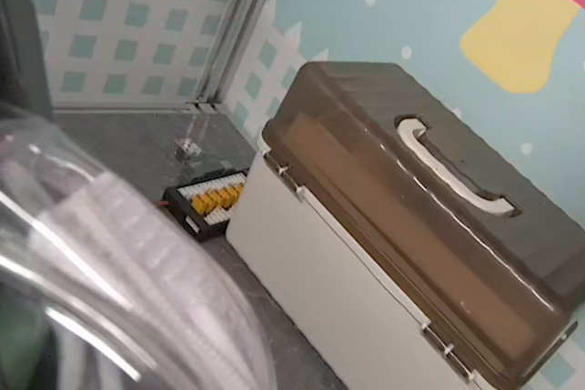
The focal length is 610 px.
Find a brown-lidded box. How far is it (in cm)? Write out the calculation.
Location: (489, 257)
Endpoints: (289, 89), (565, 336)
Apparent span = sqrt((565 - 289)**2 + (336 - 89)**2) = 370 px
Physical span ~ 31.9 cm
Depth = focal length * physical span / apparent span = 610 * 31.9 / 370 = 52.6 cm
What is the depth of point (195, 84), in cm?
94.4
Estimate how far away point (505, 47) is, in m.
0.646
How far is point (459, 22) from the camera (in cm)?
67.9
